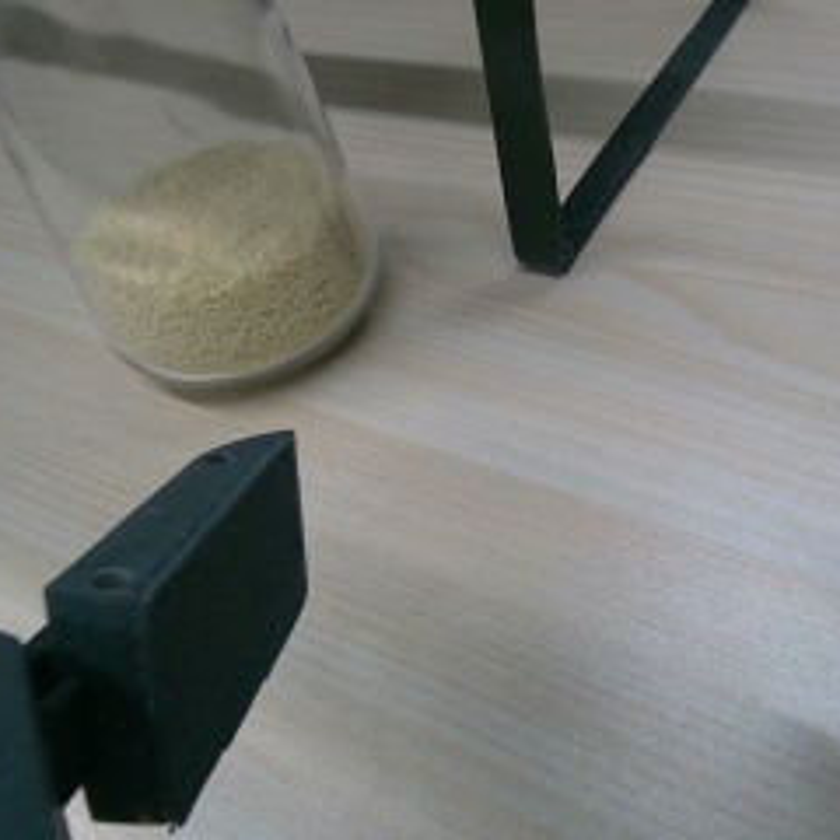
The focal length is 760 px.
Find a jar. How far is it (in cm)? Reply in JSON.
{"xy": [148, 103], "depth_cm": 9.8}
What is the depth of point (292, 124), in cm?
11.3
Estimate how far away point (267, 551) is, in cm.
6.0
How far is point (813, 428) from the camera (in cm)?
11.3
